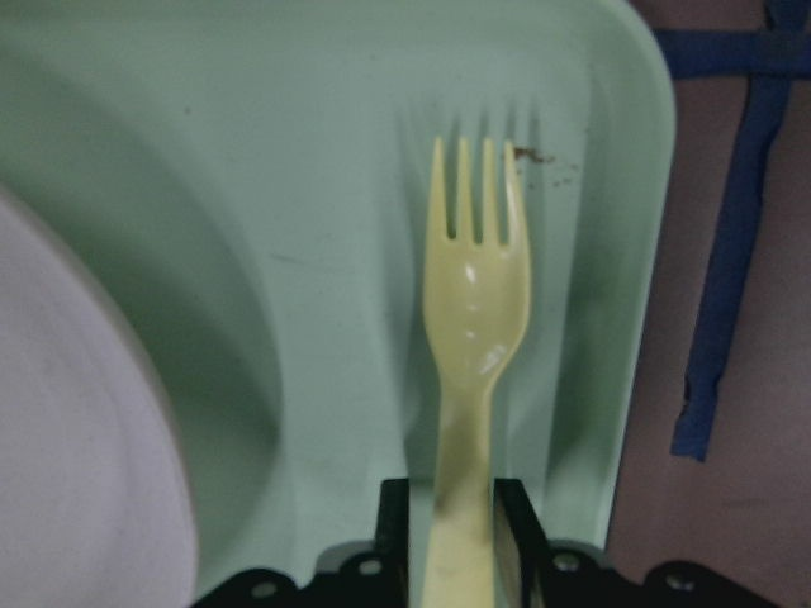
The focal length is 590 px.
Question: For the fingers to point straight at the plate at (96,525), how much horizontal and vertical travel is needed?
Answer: Roughly 9.6 centimeters left and 0.0 centimeters down.

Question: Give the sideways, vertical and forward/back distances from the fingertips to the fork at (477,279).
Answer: Looks like 0.4 centimeters right, 6.7 centimeters up and 1.8 centimeters back.

